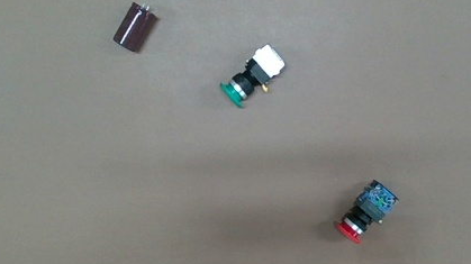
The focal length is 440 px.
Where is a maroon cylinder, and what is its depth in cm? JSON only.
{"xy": [138, 21], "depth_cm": 50.5}
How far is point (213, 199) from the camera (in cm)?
56.6
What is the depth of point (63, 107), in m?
0.547
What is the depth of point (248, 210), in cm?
56.9
